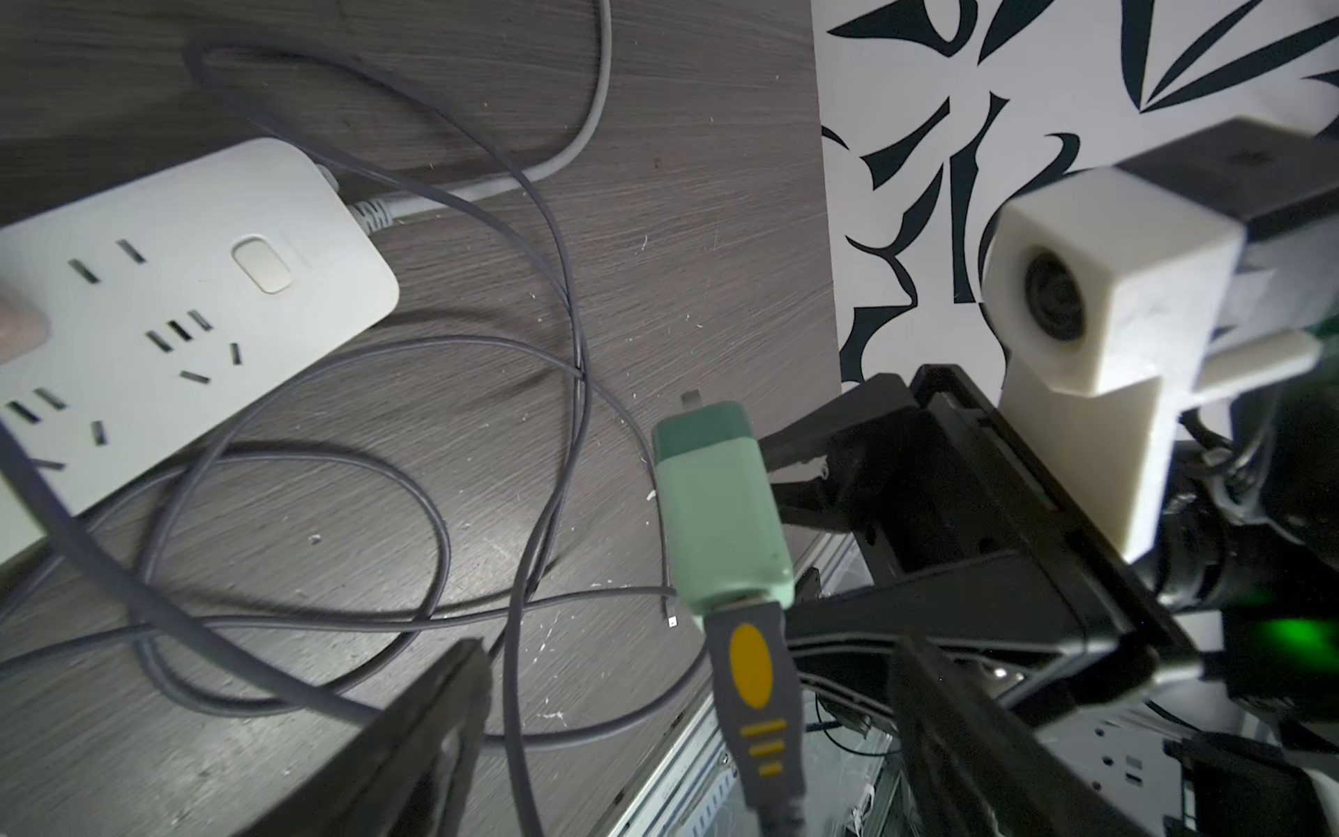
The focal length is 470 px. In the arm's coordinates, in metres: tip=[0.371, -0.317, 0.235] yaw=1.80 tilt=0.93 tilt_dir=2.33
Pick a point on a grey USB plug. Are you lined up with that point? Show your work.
Grey USB plug: at (754, 688)
Where the gripper would land, going straight down: (682, 667)
Error right in the picture ≈ 0.006 m
Error up in the picture ≈ -0.001 m
Picture right, in the arm's axes = (cos(yaw), sin(yaw)) = (cos(1.80), sin(1.80)) = (-0.227, 0.974)
Picture up, in the arm's axes = (-sin(yaw), cos(yaw)) = (-0.974, -0.227)
Move = error right × picture right + error up × picture up = 0.006 × (-0.227, 0.974) + (-0.001) × (-0.974, -0.227) = (0.000, 0.006) m
New position = tip + move = (0.371, -0.317) + (0.000, 0.006) = (0.371, -0.311) m
Distance to move = √(0.000² + 0.006²) = 0.006 m
Lined up (within 0.02 m)? 0.006 < 0.02, so yes
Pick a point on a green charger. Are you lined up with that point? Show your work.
Green charger: at (716, 507)
Where the gripper would land, going straight down: (682, 667)
Error right in the picture ≈ 0.011 m
Error up in the picture ≈ 0.028 m
Picture right, in the arm's axes = (cos(yaw), sin(yaw)) = (cos(1.80), sin(1.80)) = (-0.227, 0.974)
Picture up, in the arm's axes = (-sin(yaw), cos(yaw)) = (-0.974, -0.227)
Move = error right × picture right + error up × picture up = 0.011 × (-0.227, 0.974) + 0.028 × (-0.974, -0.227) = (-0.030, 0.004) m
New position = tip + move = (0.371, -0.317) + (-0.030, 0.004) = (0.341, -0.313) m
Distance to move = √((-0.030)² + 0.004²) = 0.030 m
Lined up (within 0.02 m)? 0.030 ≥ 0.02, so no
